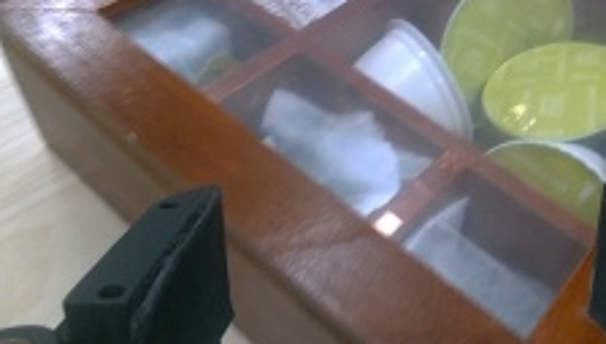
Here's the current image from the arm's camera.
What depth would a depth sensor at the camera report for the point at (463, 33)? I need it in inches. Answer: 8.0 inches
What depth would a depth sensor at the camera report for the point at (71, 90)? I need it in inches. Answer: 6.5 inches
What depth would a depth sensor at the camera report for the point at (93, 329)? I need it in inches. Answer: 2.7 inches
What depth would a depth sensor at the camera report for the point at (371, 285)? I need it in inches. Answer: 5.1 inches
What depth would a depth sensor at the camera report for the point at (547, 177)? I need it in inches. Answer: 6.3 inches
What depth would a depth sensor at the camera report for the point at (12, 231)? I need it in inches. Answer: 8.0 inches
